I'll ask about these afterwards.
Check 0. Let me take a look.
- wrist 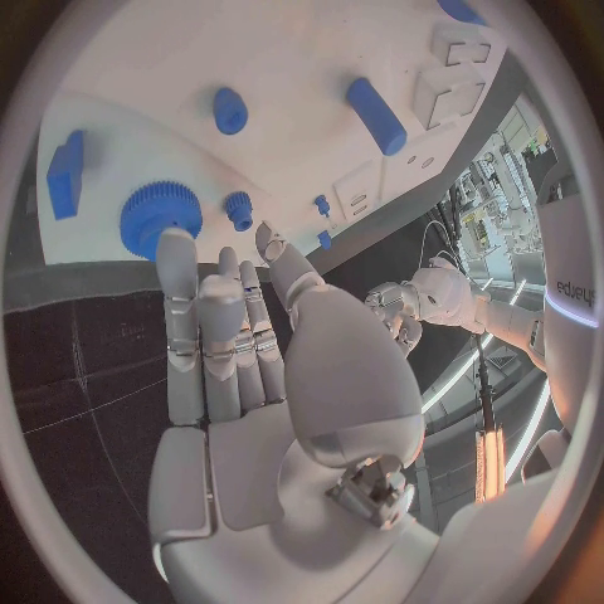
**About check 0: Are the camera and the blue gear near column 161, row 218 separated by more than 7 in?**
no

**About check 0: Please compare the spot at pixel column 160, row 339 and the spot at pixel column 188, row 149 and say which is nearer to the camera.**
the spot at pixel column 188, row 149

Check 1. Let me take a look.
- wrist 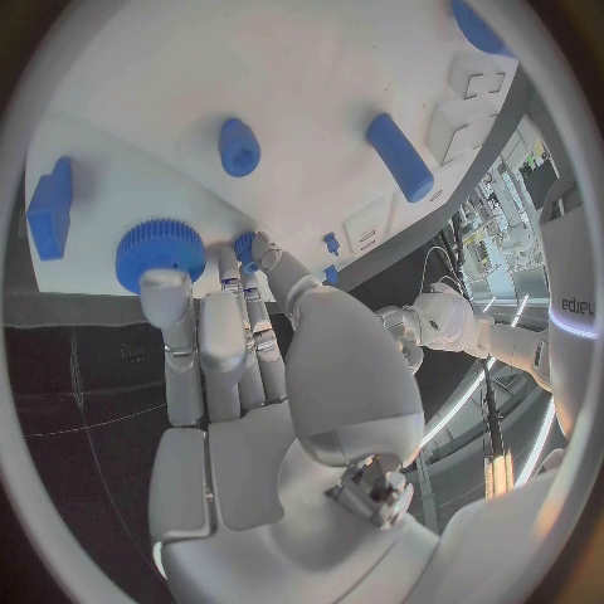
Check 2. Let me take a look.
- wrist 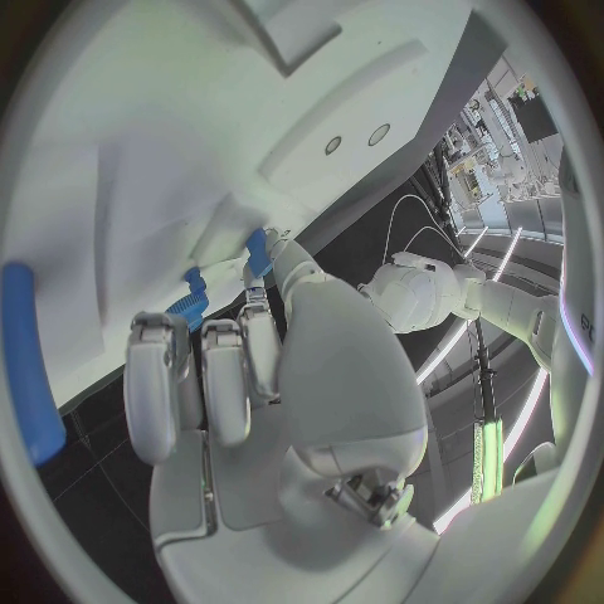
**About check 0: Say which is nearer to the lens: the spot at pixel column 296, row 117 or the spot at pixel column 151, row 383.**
the spot at pixel column 296, row 117

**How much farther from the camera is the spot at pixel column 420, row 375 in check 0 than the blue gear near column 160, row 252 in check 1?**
39.6 in

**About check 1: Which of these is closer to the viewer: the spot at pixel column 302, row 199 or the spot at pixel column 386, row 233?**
the spot at pixel column 302, row 199

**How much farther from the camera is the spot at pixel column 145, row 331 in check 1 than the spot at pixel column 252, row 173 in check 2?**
15.4 in

